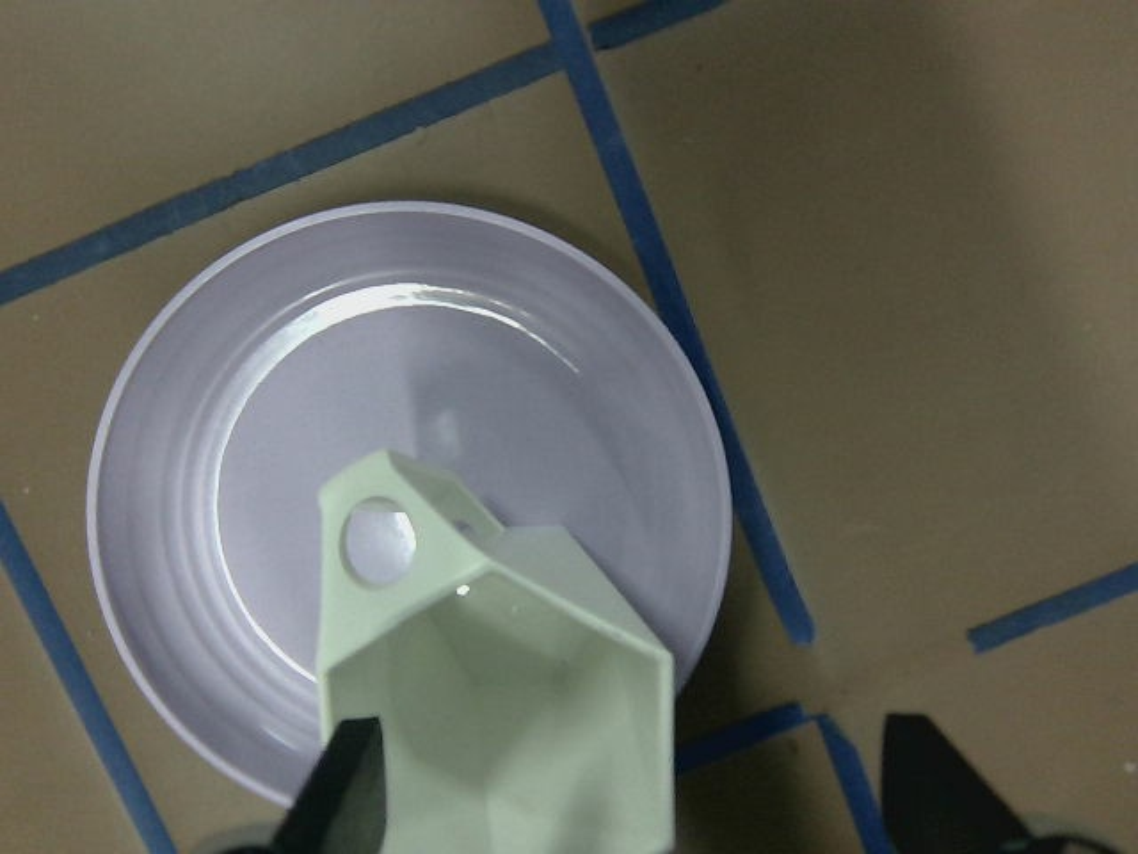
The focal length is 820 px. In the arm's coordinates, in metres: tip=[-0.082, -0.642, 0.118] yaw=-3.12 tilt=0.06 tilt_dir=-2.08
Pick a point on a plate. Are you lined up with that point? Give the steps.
Plate: pixel (448, 337)
Going straight down, the gripper lands at: (607, 596)
Offset right in the image ≈ -0.048 m
Offset up in the image ≈ 0.081 m
Image right, in the arm's axes = (cos(yaw), sin(yaw)) = (cos(-3.12), sin(-3.12)) = (-1.000, -0.022)
Image up, in the arm's axes = (-sin(yaw), cos(yaw)) = (0.022, -1.000)
Move = offset right × image right + offset up × image up = -0.048 × (-1.000, -0.022) + 0.081 × (0.022, -1.000) = (0.050, -0.080) m
New position = tip + move = (-0.082, -0.642) + (0.050, -0.080) = (-0.032, -0.722) m
Distance to move = √(0.050² + (-0.080)²) = 0.094 m
Lined up (within 0.02 m)? 0.094 ≥ 0.02, so no
